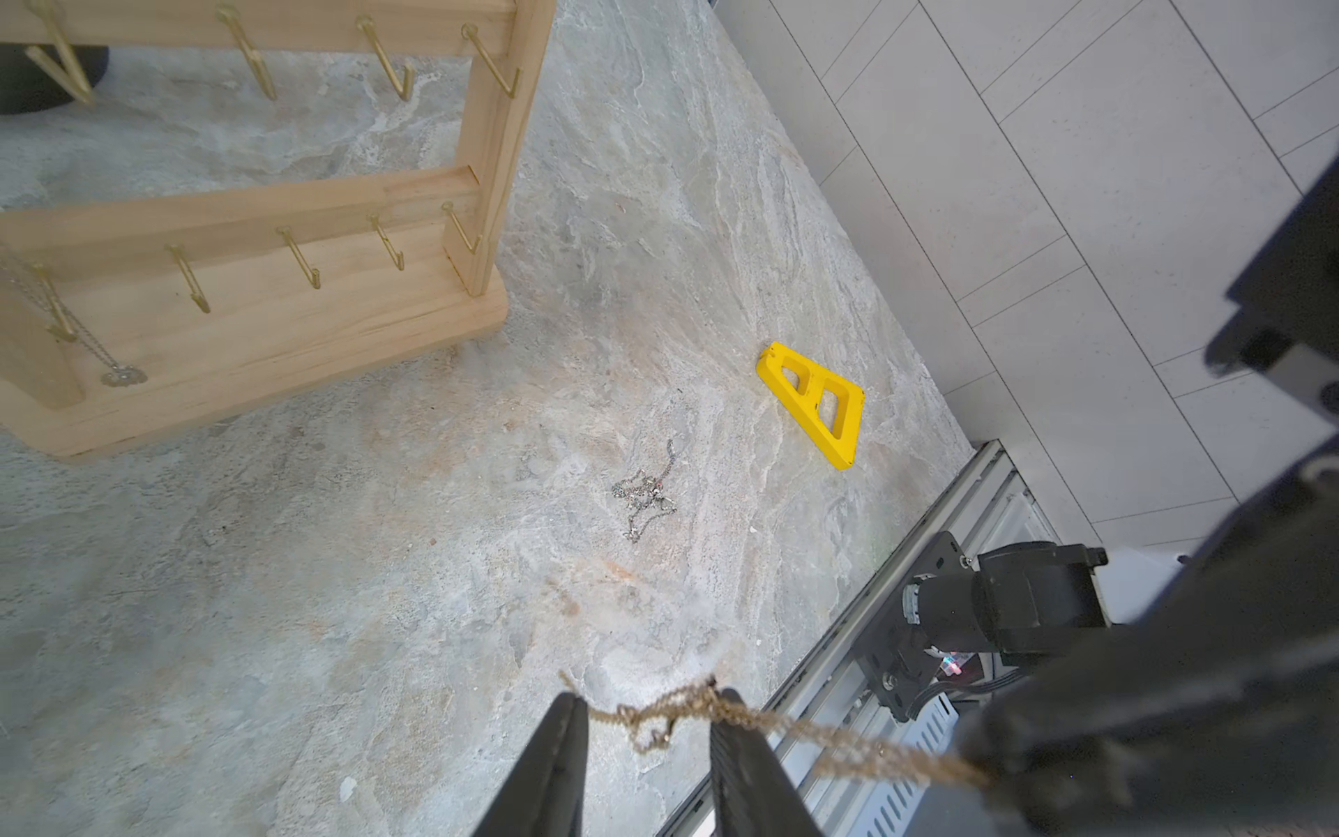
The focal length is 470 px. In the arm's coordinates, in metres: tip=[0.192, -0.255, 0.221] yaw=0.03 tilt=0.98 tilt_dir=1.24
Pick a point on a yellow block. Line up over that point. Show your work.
Yellow block: pixel (820, 404)
Where the gripper would land: (479, 680)
Offset right in the image ≈ 0.297 m
Offset up in the image ≈ 0.232 m
Image right, in the arm's axes = (cos(yaw), sin(yaw)) = (cos(0.03), sin(0.03)) = (1.000, 0.030)
Image up, in the arm's axes = (-sin(yaw), cos(yaw)) = (-0.030, 1.000)
Move = offset right * image right + offset up * image up = 0.297 * (1.000, 0.030) + 0.232 * (-0.030, 1.000) = (0.290, 0.241) m
Goal = tip + move = (0.192, -0.255) + (0.290, 0.241) = (0.482, -0.014) m
Distance to move = sqrt(0.290^2 + 0.241^2) = 0.377 m
Lined up before the move (within 0.02 m)? 0.377 >= 0.02, so no
